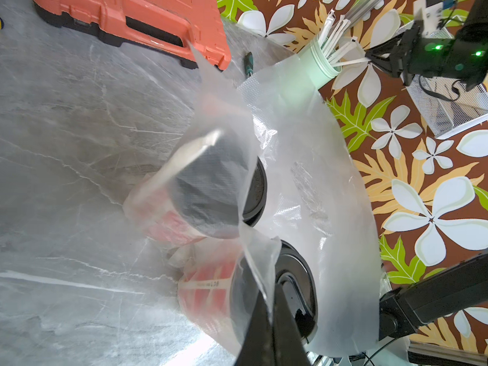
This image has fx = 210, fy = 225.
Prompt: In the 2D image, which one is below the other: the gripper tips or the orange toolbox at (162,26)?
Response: the gripper tips

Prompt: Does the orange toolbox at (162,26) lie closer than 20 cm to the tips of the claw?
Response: no

